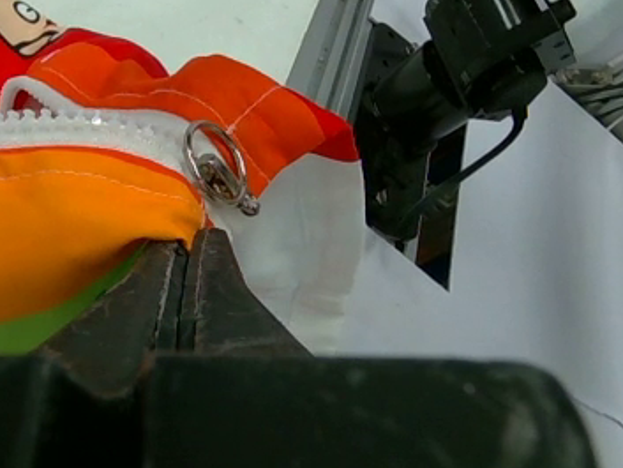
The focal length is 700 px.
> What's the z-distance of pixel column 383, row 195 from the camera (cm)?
47.9 centimeters
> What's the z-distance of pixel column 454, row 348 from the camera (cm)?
47.9 centimeters
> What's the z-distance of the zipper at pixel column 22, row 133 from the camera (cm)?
13.1 centimeters
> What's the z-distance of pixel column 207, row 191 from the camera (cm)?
15.4 centimeters
